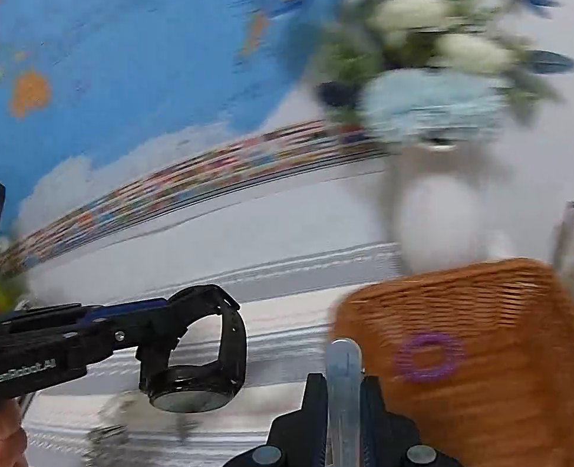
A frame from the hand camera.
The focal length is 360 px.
Compute the depth of the spot at column 541, row 56 in camera coordinates. [cm] Answer in JSON. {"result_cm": 28.4}
What is the distance between the camera and the spot at column 316, row 316? [cm] Answer in JSON. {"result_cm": 39.7}
Which is the more faraway one, the spot at column 570, row 97 or the spot at column 550, row 338? Answer in JSON. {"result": "spot at column 570, row 97"}
Check the photo: how much farther is the spot at column 238, row 122 than the spot at column 273, row 21? [cm] Answer in JSON. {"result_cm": 6.6}
